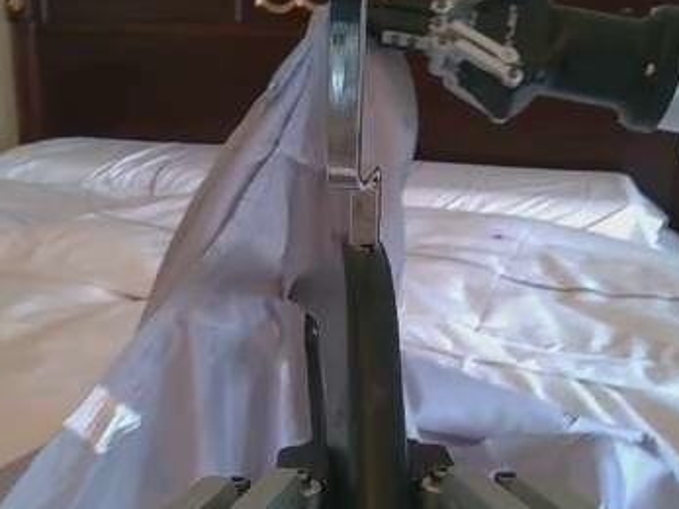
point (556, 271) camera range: 105.1 cm
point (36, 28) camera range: 222.2 cm
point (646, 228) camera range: 148.4 cm
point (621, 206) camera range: 146.3 cm
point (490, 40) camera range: 43.6 cm
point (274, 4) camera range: 198.6 cm
